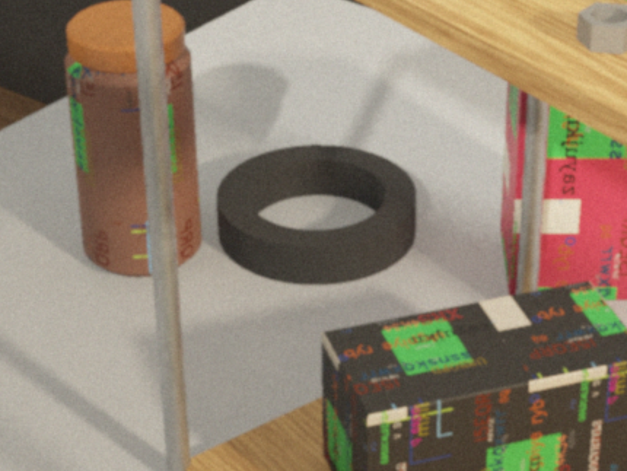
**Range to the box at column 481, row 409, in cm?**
71.2

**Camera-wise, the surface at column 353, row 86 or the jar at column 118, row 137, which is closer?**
jar at column 118, row 137

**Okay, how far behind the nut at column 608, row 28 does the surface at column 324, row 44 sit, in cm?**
67.8

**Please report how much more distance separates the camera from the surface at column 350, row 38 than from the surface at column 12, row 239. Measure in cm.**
21.1

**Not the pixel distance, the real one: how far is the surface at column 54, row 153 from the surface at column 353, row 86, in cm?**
19.9

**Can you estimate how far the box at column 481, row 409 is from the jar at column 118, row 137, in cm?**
26.3

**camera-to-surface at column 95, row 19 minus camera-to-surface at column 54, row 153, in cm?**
-16.3

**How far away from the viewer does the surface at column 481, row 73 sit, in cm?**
112.5

